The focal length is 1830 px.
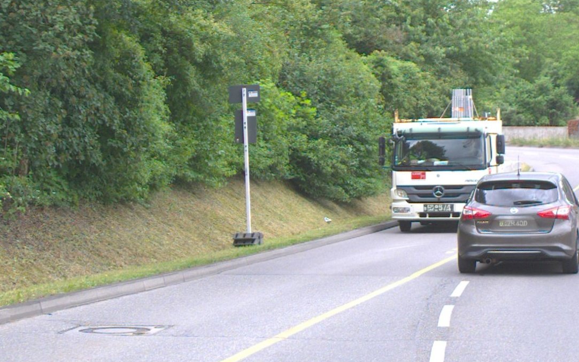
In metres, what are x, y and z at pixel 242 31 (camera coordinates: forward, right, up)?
(33.98, -0.87, 2.76)

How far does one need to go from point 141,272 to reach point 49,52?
384 centimetres

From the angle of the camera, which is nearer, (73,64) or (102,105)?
(73,64)

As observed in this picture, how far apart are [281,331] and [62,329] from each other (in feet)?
7.10

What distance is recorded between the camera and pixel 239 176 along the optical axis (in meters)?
38.7

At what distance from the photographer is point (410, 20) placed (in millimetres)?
60572

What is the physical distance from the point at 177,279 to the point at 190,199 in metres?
11.2

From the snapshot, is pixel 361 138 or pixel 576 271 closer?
pixel 576 271

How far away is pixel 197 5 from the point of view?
2942cm

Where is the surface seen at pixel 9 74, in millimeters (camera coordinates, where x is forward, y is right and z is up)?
(24436, -3740, 1420)

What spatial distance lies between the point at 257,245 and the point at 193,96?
523 cm

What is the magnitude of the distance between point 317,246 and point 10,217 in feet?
32.4

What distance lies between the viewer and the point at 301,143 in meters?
44.3

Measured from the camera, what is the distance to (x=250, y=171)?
38.8 m

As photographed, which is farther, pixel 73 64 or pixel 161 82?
pixel 161 82

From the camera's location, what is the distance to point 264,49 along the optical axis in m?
35.9

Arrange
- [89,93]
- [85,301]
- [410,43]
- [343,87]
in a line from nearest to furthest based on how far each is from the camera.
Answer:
[85,301] → [89,93] → [343,87] → [410,43]

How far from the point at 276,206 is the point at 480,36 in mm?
21162

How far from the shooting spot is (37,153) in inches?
1018

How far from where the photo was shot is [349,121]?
47.8 m

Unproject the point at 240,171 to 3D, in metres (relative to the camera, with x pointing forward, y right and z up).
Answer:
(41.87, -1.12, 0.21)

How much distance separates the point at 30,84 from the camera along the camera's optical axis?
24.5 meters

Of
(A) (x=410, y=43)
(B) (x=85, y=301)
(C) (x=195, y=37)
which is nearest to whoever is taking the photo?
(B) (x=85, y=301)
